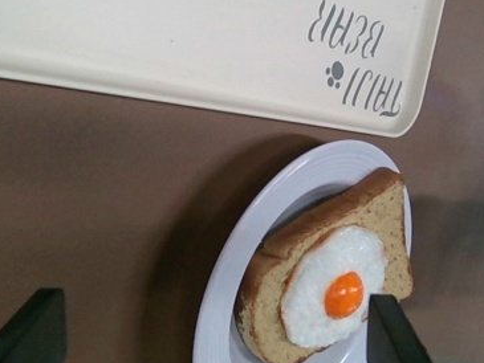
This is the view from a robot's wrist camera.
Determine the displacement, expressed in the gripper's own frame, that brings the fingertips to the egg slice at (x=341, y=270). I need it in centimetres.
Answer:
You'd move 7.1 centimetres right, 4.8 centimetres down and 17.3 centimetres forward.
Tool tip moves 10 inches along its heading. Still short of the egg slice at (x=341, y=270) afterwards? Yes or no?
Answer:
no
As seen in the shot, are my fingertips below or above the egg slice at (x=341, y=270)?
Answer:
In the shot, the fingertips are below the egg slice at (x=341, y=270).
